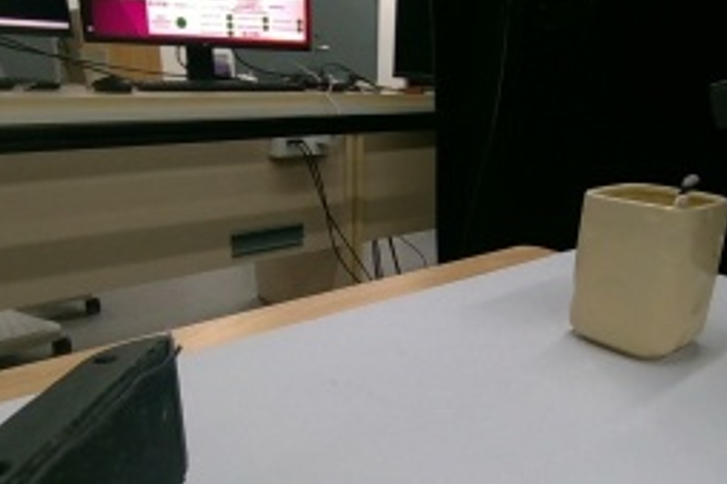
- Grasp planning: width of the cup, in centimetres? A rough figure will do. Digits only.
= 10
